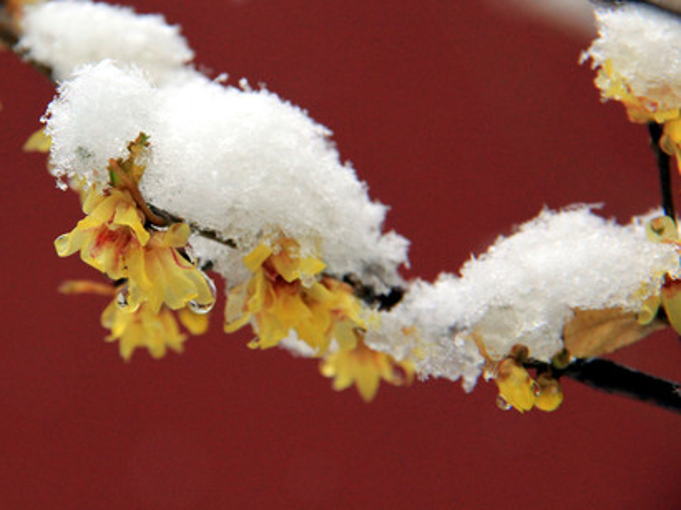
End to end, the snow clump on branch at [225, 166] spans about 3 inches.
